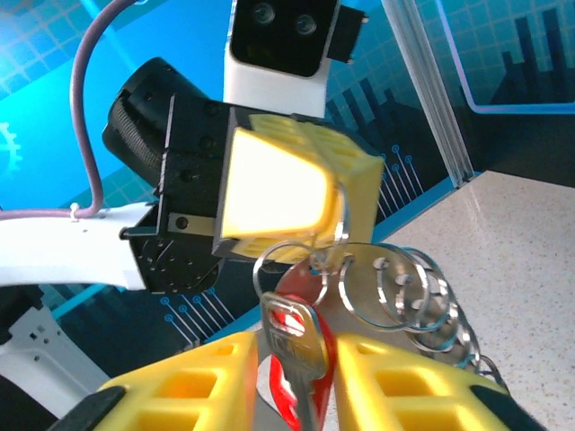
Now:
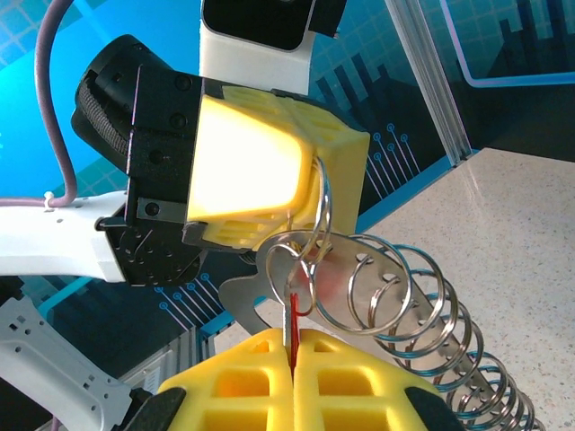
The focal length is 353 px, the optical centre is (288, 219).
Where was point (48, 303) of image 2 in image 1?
[56, 312]
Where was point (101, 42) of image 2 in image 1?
[122, 62]
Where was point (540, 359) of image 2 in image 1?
[543, 380]
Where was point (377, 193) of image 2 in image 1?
[382, 212]
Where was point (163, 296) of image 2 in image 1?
[168, 309]
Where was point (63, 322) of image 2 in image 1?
[70, 332]
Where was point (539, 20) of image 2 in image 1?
[539, 54]
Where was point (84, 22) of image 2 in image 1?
[106, 43]
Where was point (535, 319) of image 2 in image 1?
[538, 340]
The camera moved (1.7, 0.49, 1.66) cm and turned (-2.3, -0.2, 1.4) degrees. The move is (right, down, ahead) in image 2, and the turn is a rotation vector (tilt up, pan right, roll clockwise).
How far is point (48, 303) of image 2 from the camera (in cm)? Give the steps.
In image 1: (56, 312)
Lens distortion: small
Corrected for the turn = (56, 312) rotated by (2.3, 0.2, -1.4) degrees = (62, 302)
Parallax in x = 62 − 48 = 14 px
Pixels from centre = 62 − 288 = -226 px
Depth = (focal length × move right − pixels from centre × move ahead) ÷ parallax = (353 × 1.7 − (-226) × 1.66) ÷ 14 = (600.1 − (-375.16)) ÷ 14 = 975.26 ÷ 14 = 69.7 cm
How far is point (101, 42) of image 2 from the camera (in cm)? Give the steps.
In image 1: (122, 62)
Lens distortion: small
Corrected for the turn = (122, 62) rotated by (2.3, 0.2, -1.4) degrees = (116, 49)
Parallax in x = 116 − 101 = 15 px
Pixels from centre = 116 − 288 = -172 px
Depth = (focal length × move right − pixels from centre × move ahead) ÷ parallax = (353 × 1.7 − (-172) × 1.66) ÷ 15 = (600.1 − (-285.52)) ÷ 15 = 885.62 ÷ 15 = 59.0 cm
